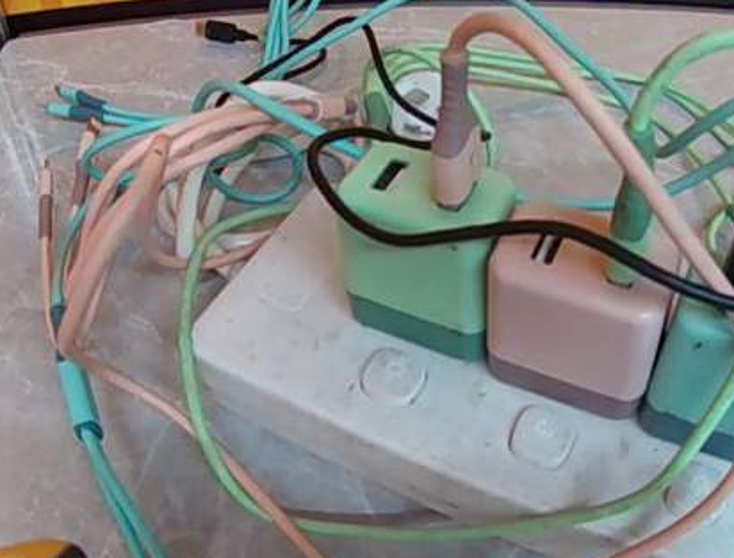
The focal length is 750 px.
Camera-wise, the pink plug at (570, 314) or the power strip at (435, 403), which is closer?
Options: the pink plug | the power strip
the pink plug
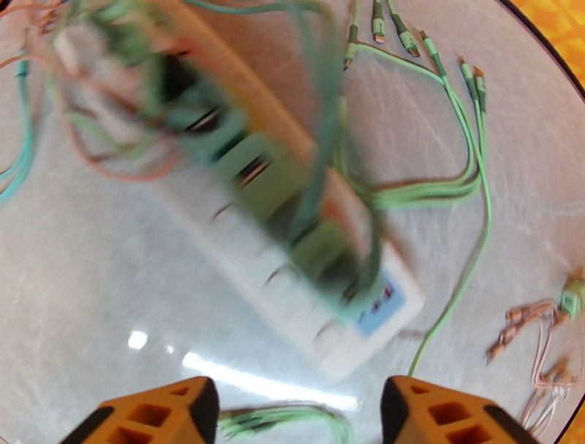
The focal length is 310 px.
Camera-wise, the white rectangular plastic power strip at (292, 292) or the thin green lead at (292, 413), which is closer?
Options: the thin green lead | the white rectangular plastic power strip
the white rectangular plastic power strip
